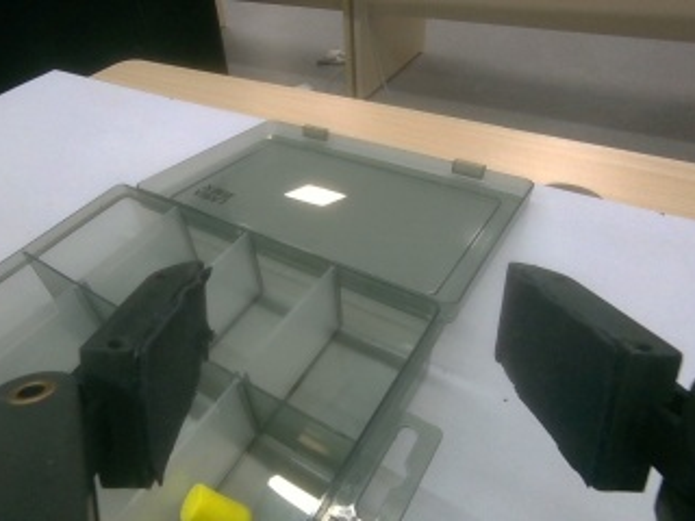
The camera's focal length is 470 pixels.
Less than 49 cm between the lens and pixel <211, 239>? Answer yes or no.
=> Yes.
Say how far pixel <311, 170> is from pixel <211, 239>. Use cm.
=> Around 10.7 cm, point to point.
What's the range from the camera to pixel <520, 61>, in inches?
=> I'd estimate 81.3 in.
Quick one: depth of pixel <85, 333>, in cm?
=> Roughly 21.4 cm from the viewpoint.
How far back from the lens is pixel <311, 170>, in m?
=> Depth: 0.327 m.
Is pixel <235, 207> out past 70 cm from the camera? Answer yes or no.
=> No.
